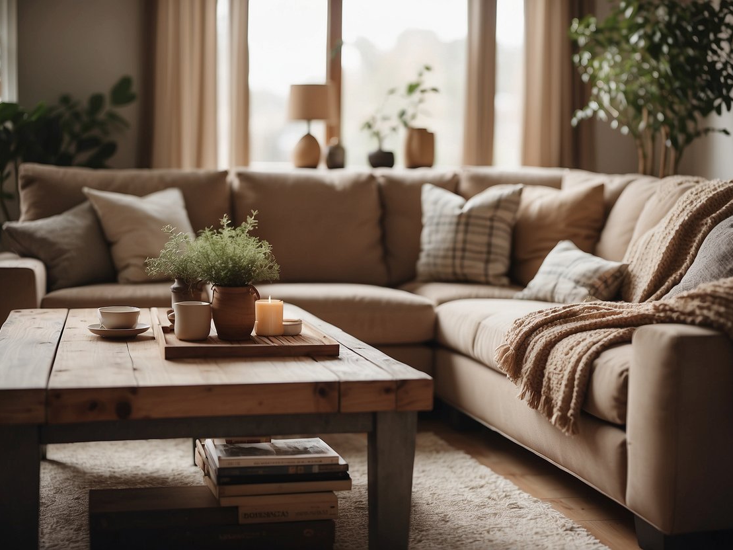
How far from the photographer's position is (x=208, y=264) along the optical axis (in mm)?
2016

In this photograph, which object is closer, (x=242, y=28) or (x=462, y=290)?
(x=462, y=290)

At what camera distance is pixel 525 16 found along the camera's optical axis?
485 cm

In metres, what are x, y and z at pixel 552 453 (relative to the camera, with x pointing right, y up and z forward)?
(0.50, -0.47, 2.29)

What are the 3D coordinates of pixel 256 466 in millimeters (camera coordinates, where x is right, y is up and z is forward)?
(-234, -407, 1828)

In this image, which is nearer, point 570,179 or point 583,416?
point 583,416

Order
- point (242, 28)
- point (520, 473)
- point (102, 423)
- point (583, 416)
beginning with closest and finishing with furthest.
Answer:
point (102, 423), point (583, 416), point (520, 473), point (242, 28)

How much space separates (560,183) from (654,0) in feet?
4.73

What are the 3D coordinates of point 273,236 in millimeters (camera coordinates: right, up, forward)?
(-401, 168, 3719)

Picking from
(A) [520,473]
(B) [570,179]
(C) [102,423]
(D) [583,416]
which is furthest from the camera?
(B) [570,179]

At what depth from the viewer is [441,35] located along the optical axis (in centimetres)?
489

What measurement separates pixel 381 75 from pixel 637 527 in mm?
3368

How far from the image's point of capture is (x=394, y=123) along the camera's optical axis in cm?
486

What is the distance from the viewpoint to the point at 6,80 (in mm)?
4276

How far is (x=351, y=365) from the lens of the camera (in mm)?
1869

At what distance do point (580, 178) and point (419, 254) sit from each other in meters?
0.78

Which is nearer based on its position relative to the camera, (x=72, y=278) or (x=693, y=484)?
(x=693, y=484)

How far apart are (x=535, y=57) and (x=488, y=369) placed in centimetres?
269

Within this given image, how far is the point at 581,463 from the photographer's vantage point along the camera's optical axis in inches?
84.4

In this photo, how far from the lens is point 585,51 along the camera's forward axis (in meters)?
4.26

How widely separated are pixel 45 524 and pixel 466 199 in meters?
2.39

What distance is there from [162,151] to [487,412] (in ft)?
8.17

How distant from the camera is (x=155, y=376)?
1.70 m
